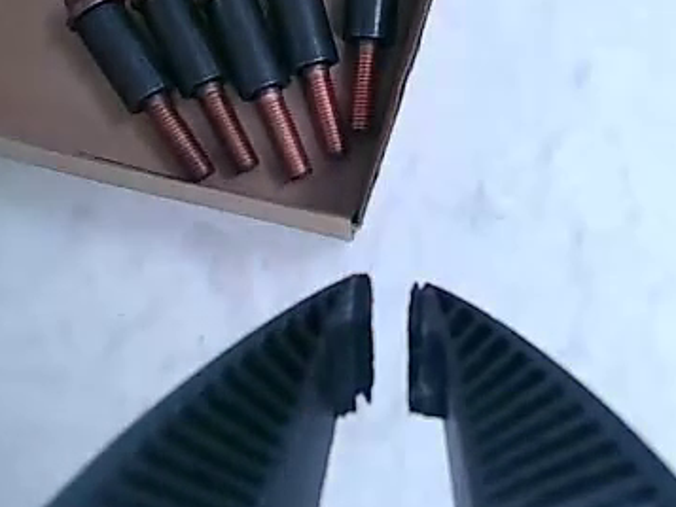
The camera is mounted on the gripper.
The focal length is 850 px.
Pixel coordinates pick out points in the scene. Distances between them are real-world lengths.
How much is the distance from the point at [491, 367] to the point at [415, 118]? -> 191 mm
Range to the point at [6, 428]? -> 302 mm
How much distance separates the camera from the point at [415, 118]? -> 293 mm
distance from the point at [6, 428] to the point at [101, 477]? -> 227 mm
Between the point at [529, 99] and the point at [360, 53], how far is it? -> 62 mm
